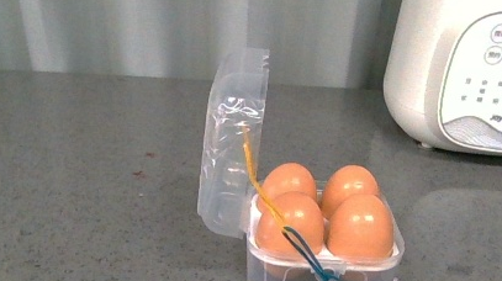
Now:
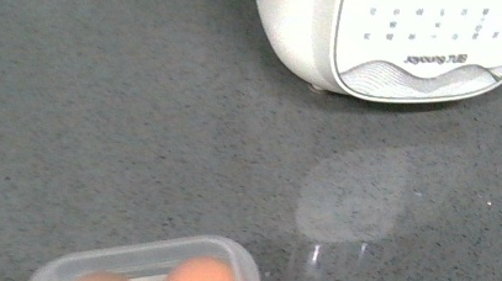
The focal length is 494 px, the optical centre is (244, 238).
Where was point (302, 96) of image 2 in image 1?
[414, 150]
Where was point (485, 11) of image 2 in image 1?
out of view
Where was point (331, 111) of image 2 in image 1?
[435, 158]
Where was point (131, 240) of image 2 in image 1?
hidden
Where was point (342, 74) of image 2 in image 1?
[445, 124]
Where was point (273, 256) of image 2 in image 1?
hidden
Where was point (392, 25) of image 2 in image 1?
[482, 91]
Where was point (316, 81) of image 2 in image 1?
[424, 137]
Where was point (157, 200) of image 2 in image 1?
hidden
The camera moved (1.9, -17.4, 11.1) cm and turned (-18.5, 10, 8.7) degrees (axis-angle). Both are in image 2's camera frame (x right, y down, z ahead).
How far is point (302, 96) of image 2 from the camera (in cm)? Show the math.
Match in image 1: (414, 150)
Lens distortion: small
Corrected for the turn = (414, 150) rotated by (18.5, -10, -8.7) degrees = (308, -44)
Shift in y = -44 - 96 = -140 px
Pixels from centre = -44 - 238 = -282 px
Depth = (focal length * move down - pixels from centre * move ahead) / shift = (494 * (-17.4) - (-282) * 11.1) / (-140) = (-8595.6 - (-3130.2)) / (-140) = -5465.4 / (-140) = 39.0 cm
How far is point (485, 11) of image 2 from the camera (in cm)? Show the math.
Match in image 1: out of view, so can't triangulate
Depth by eye ~ 30.7 cm
